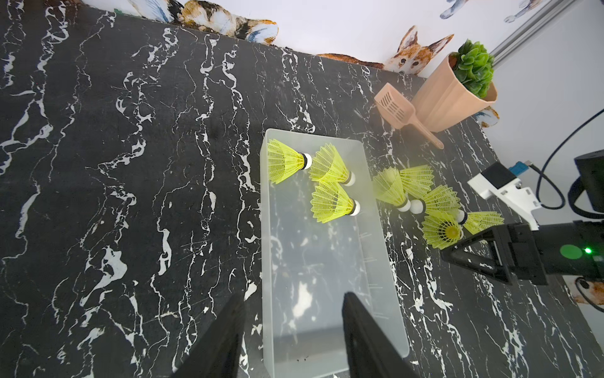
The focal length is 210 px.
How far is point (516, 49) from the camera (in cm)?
59.9
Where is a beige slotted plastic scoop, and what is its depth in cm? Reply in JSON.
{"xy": [393, 99], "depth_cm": 53.3}
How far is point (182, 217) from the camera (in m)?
0.285
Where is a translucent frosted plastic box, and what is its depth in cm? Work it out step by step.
Location: (321, 260)
Opposite edges: (261, 254), (386, 251)
Apparent size = sqrt((386 - 261)^2 + (254 - 251)^2) = 125 px
Physical size ≈ 17.8 cm
Distance = focal length * physical size / apparent size = 210 * 17.8 / 125 = 29.9 cm
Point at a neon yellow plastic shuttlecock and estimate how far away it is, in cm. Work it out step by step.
Location: (332, 203)
Opposite edges: (329, 181), (338, 217)
Apparent size = sqrt((338 - 329)^2 + (217 - 181)^2) = 37 px
Physical size ≈ 5.4 cm
Distance = focal length * physical size / apparent size = 210 * 5.4 / 37 = 30.6 cm
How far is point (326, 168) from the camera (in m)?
0.342
